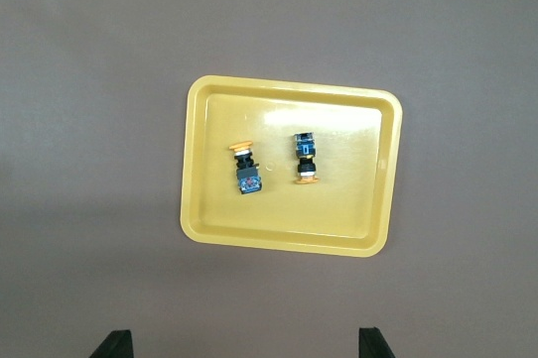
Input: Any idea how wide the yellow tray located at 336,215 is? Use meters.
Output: Roughly 0.329 m
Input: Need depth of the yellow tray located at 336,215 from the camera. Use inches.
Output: Roughly 25.1 in
